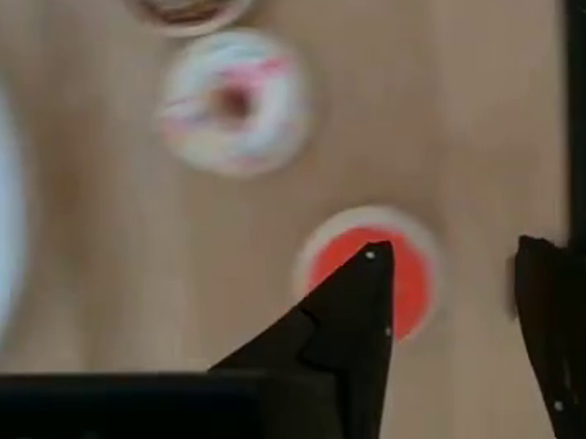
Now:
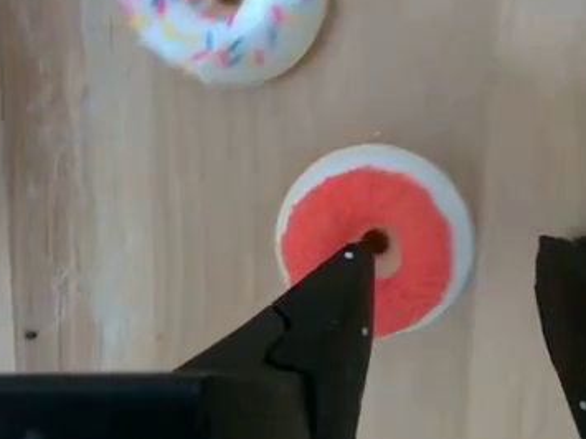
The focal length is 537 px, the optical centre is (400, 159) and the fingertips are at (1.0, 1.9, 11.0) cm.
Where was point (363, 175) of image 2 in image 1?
[357, 232]
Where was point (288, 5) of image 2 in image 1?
[290, 118]
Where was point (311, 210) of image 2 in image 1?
[324, 261]
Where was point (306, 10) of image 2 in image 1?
[302, 118]
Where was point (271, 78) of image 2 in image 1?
[280, 166]
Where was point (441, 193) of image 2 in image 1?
[416, 236]
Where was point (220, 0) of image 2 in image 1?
[238, 119]
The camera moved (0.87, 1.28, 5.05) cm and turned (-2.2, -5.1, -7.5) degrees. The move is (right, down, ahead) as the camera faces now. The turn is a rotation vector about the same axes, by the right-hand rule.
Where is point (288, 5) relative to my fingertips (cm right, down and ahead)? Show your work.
Match in image 1: (290, 118)
Lens distortion: small
Without the rotation = (290, 118) rotated by (2.2, 5.1, 7.5) degrees = (346, 87)
Disparity in y = 87 − 5 = 82 px
Pixels from centre = 87 − 159 = -72 px
Depth = (focal length × move down − pixels from centre × move ahead) / disparity = (537 × 1.28 − (-72) × 5.05) / 82 = (687.36 − (-363.6)) / 82 = 1050.96 / 82 = 12.8 cm
Right of the camera = (x − centre x) × depth / focal length = (288 − 400) × 12.8 / 537 = -2.7 cm
Down from the camera = (y − centre y) × depth / focal length = (5 − 159) × 12.8 / 537 = -3.7 cm
From the fingertips = (right, down, depth) − fingertips = (-2.7, -3.7, 12.8) − (1.0, 1.9, 11.0) = (-3.7, -5.6, 1.8) cm
Between the fingers? no
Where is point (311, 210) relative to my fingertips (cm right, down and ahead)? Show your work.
Match in image 1: (324, 261)
Lens distortion: small
Without the rotation = (324, 261) rotated by (2.2, 5.1, 7.5) degrees = (361, 231)
Disparity in x = 361 − 311 = 50 px
Pixels from centre = 361 − 400 = -39 px
Depth = (focal length × move right − pixels from centre × move ahead) / disparity = (537 × 0.87 − (-39) × 5.05) / 50 = (467.19 − (-196.95)) / 50 = 664.14 / 50 = 13.3 cm
Right of the camera = (x − centre x) × depth / focal length = (311 − 400) × 13.3 / 537 = -2.2 cm
Down from the camera = (y − centre y) × depth / focal length = (210 − 159) × 13.3 / 537 = 1.3 cm
From the fingertips = (right, down, depth) − fingertips = (-2.2, 1.3, 13.3) − (1.0, 1.9, 11.0) = (-3.2, -0.6, 2.3) cm
Between the fingers? no
